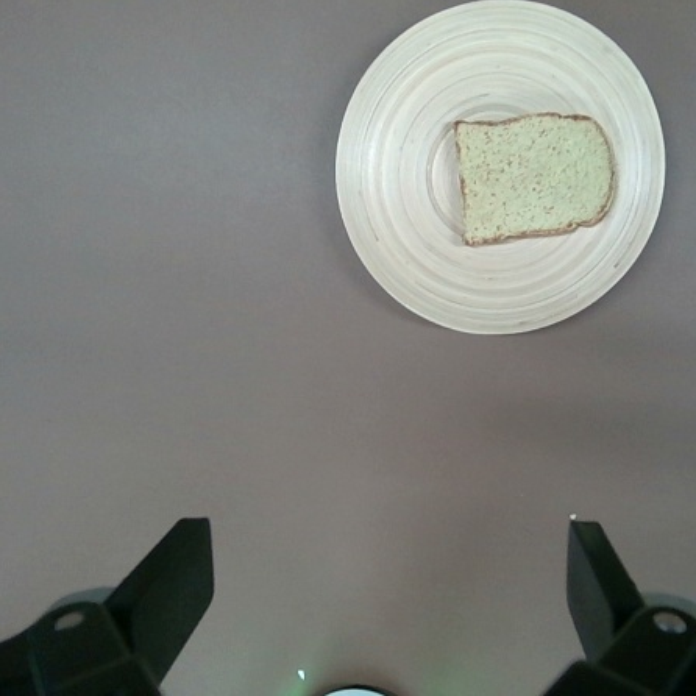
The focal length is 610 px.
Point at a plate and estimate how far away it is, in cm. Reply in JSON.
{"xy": [490, 60], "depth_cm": 56.2}
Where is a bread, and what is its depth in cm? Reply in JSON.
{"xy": [539, 172], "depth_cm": 56.7}
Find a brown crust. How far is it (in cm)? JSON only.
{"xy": [576, 117], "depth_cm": 55.4}
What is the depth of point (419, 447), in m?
0.644
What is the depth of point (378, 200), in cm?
58.7
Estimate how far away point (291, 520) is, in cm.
66.2
